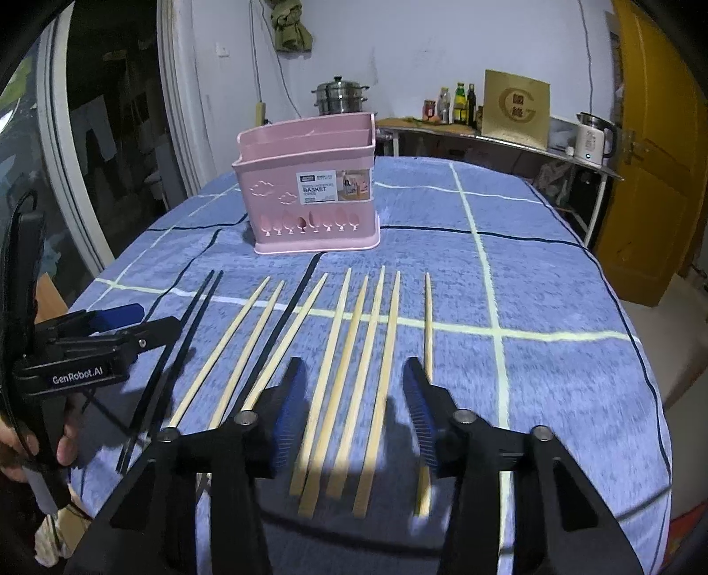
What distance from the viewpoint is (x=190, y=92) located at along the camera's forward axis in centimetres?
78.5

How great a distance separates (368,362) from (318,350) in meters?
0.038

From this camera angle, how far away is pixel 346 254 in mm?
280

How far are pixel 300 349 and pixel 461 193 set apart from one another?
1.206 ft

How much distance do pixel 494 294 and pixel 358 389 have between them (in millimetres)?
144

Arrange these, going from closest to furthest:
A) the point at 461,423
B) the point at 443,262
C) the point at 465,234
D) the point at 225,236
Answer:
the point at 461,423 → the point at 443,262 → the point at 465,234 → the point at 225,236

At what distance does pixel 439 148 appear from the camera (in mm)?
1254

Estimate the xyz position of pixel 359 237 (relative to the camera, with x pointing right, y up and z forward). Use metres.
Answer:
(0.008, 0.063, 0.285)

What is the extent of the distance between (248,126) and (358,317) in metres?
1.386

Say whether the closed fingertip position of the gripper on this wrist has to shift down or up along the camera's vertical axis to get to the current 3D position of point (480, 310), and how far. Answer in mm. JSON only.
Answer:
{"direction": "up", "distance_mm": 25}

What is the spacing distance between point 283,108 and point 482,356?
1.716 m

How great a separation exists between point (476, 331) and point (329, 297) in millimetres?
124

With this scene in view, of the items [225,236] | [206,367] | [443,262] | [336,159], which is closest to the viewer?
[206,367]

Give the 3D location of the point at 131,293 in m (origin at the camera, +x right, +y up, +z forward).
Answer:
(-0.290, 0.005, 0.271)

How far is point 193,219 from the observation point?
1.378 ft

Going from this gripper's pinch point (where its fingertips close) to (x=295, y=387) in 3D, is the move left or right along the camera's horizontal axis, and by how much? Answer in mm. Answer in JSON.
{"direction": "left", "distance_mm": 23}

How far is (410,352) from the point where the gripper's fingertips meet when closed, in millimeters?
66

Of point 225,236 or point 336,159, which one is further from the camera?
point 225,236

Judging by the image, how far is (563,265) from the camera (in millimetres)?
235

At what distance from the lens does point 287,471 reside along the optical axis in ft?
0.417

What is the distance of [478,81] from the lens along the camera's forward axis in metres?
1.003

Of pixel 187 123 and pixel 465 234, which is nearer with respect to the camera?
pixel 465 234

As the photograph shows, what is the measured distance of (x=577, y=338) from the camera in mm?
167

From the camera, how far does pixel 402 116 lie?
130.3 centimetres

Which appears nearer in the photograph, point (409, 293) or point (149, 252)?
point (409, 293)

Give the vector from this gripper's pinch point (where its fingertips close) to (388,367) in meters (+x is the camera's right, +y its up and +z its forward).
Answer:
(0.023, -0.010, 0.046)

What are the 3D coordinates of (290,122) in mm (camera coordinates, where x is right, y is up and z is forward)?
(-76, 216, 281)
